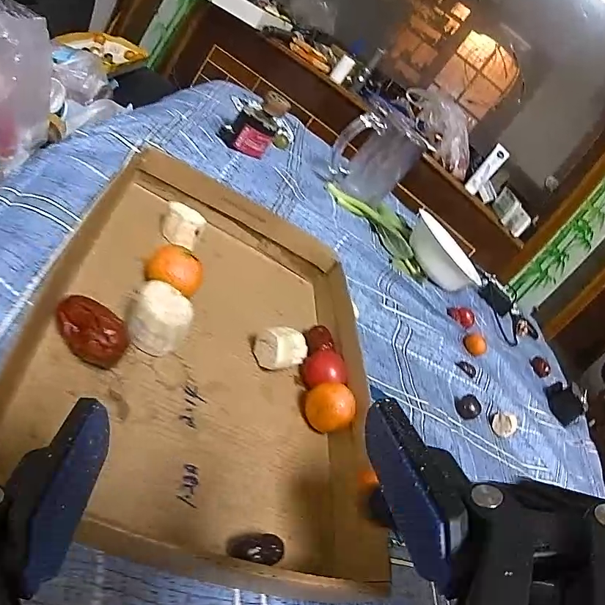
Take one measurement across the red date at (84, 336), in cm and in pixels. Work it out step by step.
Actual size ~ 3.0 cm
Edge pixels: (72, 354), (107, 307)
Size in the image = sqrt((107 - 72)**2 + (354 - 307)**2) = 59 px
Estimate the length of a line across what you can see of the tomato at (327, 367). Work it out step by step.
Actual size ~ 3.2 cm
Edge pixels: (301, 372), (345, 364)
Size in the image = sqrt((345 - 301)**2 + (372 - 364)**2) = 45 px
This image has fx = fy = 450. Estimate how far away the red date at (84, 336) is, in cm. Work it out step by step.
Distance from the camera = focal length * actual size / size in the image = 450 * 3.0 / 59 = 22.9 cm
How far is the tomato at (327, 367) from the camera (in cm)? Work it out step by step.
Distance from the camera = focal length * actual size / size in the image = 450 * 3.2 / 45 = 32.0 cm
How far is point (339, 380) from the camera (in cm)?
30.4
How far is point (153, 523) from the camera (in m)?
0.18
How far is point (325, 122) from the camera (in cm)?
118.3
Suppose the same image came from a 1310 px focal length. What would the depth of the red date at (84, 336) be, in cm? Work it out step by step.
Distance from the camera = focal length * actual size / size in the image = 1310 * 3.0 / 59 = 66.6 cm
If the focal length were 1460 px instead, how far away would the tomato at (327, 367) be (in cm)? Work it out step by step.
Distance from the camera = focal length * actual size / size in the image = 1460 * 3.2 / 45 = 103.8 cm
